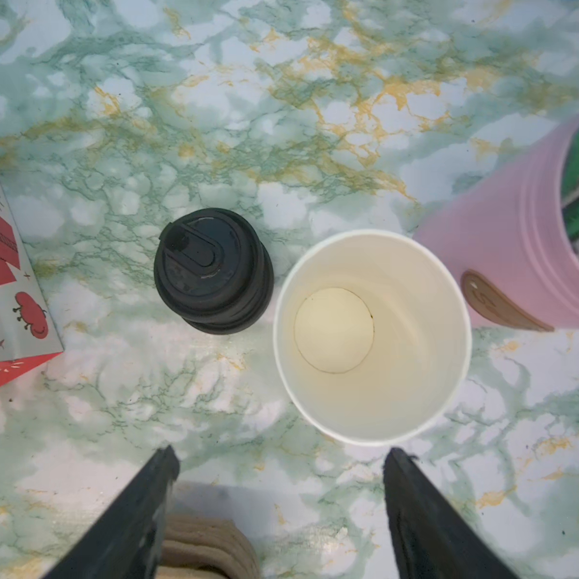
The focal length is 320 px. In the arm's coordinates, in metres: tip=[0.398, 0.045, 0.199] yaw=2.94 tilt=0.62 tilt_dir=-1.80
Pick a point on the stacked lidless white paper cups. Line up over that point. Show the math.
Stacked lidless white paper cups: at (373, 336)
Spot straight below the gripper: (270, 378)
Error right in the picture ≈ 0.078 m
Error up in the picture ≈ 0.034 m
Picture right, in the arm's axes = (cos(yaw), sin(yaw)) = (cos(2.94), sin(2.94)) = (-0.980, 0.200)
Picture up, in the arm's axes = (-sin(yaw), cos(yaw)) = (-0.200, -0.980)
Move = error right × picture right + error up × picture up = 0.078 × (-0.980, 0.200) + 0.034 × (-0.200, -0.980) = (-0.083, -0.018) m
New position = tip + move = (0.398, 0.045) + (-0.083, -0.018) = (0.315, 0.027) m
Length of the move = √((-0.083)² + (-0.018)²) = 0.085 m
Lined up to begin with (within 0.02 m)? 0.085 ≥ 0.02, so no
